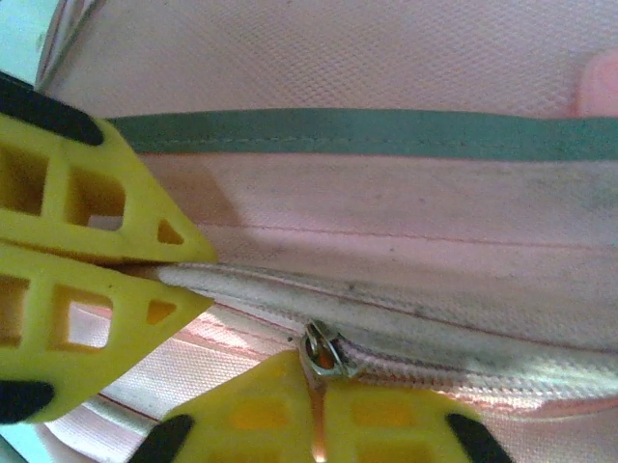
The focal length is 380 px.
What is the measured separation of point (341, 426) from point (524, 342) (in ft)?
0.12

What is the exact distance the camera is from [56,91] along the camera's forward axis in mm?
151

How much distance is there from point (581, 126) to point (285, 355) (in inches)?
3.12

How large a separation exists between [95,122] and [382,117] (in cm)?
6.0

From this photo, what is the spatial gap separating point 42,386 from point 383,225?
70 millimetres

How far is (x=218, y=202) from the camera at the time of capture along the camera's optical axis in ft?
0.32

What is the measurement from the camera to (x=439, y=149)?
0.271 ft

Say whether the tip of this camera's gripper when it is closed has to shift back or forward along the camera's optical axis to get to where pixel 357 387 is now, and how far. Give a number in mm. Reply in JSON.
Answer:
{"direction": "back", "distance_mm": 20}

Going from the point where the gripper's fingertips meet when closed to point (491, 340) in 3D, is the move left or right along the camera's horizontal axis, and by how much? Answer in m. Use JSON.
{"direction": "right", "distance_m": 0.030}

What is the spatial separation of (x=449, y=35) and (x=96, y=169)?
0.09 metres

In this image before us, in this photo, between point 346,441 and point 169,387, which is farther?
point 169,387

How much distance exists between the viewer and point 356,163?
87 millimetres

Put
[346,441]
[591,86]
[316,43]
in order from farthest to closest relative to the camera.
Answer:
[316,43], [591,86], [346,441]

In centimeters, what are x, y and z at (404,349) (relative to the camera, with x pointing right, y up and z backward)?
(1.8, -2.1, -7.0)

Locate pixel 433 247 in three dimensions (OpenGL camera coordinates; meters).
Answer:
(0.027, -0.003, -0.083)

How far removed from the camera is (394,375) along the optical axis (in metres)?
0.07

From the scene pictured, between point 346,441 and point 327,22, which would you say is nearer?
point 346,441

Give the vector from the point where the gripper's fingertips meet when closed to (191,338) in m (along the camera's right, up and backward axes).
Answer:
(-0.034, 0.007, -0.010)

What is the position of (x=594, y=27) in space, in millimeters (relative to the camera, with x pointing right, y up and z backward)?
(62, 45, -82)

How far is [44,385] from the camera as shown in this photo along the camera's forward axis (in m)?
0.06

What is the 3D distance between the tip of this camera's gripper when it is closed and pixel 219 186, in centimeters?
5.3

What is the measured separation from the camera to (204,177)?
100 mm

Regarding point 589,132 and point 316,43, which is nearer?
point 589,132

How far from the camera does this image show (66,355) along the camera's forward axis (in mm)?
64

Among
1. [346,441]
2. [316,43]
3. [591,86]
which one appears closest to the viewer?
[346,441]

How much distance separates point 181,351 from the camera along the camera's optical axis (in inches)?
4.13

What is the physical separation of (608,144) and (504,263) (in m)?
0.03
